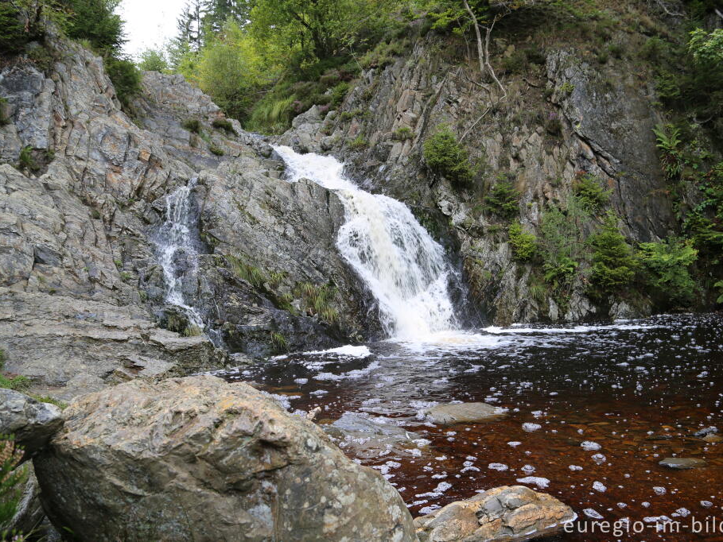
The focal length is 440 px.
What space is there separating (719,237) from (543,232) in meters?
6.71

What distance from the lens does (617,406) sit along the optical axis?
273 inches

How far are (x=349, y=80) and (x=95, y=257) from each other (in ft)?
76.3

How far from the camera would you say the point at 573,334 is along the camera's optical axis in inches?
539

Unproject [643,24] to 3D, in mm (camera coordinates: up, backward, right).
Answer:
(13524, -23931, 15425)

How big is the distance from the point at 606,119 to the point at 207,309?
762 inches

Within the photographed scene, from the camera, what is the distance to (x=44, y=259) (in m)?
10.5

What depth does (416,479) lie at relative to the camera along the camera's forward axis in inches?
192

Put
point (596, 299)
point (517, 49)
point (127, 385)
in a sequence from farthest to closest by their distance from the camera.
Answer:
point (517, 49), point (596, 299), point (127, 385)

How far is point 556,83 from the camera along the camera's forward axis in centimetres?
2175

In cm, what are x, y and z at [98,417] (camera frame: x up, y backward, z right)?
(-106, -319, -190)

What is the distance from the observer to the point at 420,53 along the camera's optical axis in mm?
24996

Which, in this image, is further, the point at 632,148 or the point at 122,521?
the point at 632,148

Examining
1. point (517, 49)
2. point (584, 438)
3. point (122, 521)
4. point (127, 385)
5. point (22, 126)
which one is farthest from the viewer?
point (517, 49)

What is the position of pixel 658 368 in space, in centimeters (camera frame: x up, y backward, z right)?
(-204, -913, 622)

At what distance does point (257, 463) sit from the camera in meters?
2.86

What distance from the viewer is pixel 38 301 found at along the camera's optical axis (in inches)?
367

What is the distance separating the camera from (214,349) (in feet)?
34.7

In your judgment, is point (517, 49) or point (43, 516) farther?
point (517, 49)

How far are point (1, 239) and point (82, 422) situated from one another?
30.8 feet

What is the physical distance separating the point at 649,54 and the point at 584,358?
795 inches

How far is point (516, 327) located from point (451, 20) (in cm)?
1662

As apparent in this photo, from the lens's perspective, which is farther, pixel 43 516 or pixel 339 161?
pixel 339 161
